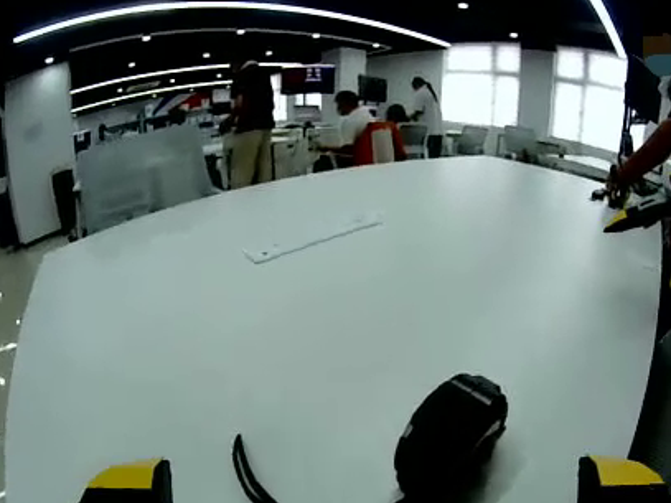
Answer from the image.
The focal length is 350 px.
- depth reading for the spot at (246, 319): 44.8 centimetres.
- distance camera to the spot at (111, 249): 78.9 centimetres.
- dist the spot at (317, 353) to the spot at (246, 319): 12.7 centimetres.
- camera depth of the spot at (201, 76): 639.7 centimetres.
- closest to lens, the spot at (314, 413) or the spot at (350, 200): The spot at (314, 413).
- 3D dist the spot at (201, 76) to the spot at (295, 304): 759.8 centimetres.
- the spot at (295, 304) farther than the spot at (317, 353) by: 10.0 centimetres.
